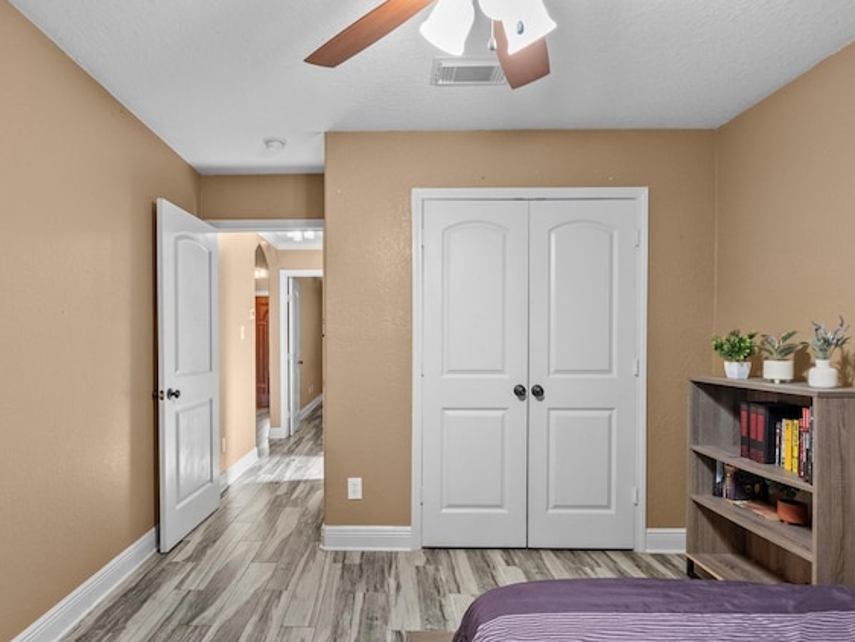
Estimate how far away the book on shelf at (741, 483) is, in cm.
256.1
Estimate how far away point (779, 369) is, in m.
2.28
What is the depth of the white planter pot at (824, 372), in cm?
203.3
